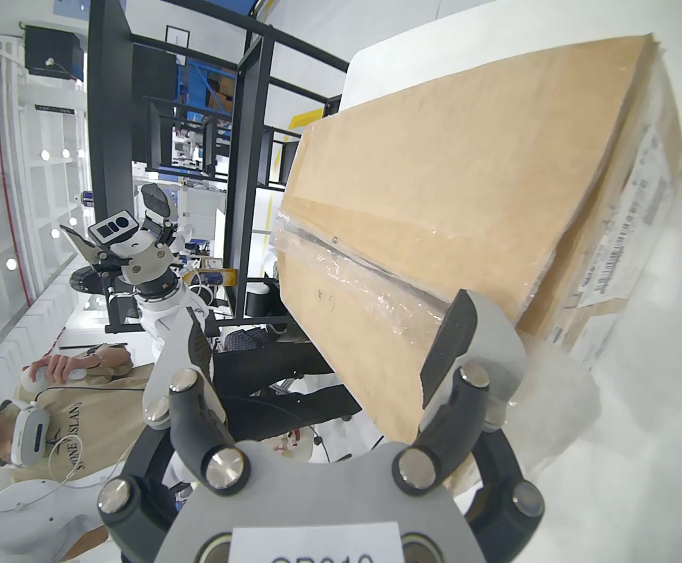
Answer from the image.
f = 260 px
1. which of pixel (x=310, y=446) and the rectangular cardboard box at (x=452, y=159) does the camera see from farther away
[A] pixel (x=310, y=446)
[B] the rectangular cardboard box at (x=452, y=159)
[A]
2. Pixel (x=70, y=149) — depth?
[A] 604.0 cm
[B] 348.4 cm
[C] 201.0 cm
[B]
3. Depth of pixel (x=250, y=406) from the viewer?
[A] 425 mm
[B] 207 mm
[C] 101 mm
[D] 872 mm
[D]
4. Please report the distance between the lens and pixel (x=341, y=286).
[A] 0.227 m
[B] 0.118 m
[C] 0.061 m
[A]
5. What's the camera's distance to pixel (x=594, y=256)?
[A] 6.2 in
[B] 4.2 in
[B]
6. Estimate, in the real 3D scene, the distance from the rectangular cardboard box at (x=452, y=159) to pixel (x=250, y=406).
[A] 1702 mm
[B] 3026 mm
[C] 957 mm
[C]
